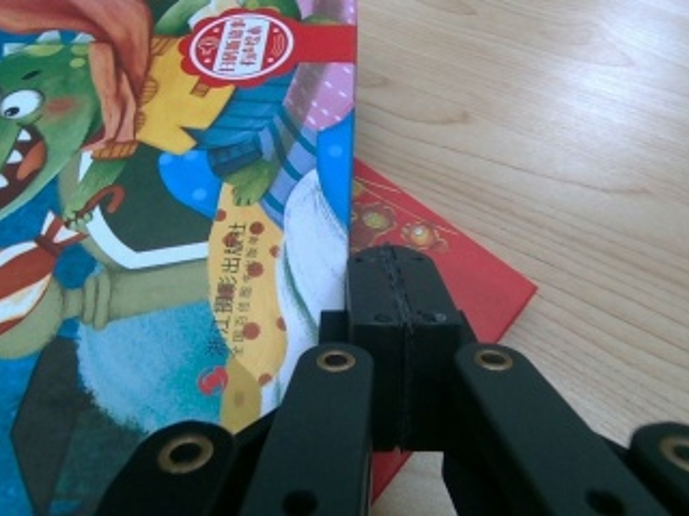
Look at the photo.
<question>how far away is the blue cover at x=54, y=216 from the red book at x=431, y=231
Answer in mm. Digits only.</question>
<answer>96</answer>
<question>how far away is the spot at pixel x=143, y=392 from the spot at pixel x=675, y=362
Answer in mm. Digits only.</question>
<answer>135</answer>
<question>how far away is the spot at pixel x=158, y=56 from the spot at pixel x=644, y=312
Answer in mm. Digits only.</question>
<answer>160</answer>
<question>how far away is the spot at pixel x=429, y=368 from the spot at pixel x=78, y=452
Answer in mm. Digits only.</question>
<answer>66</answer>
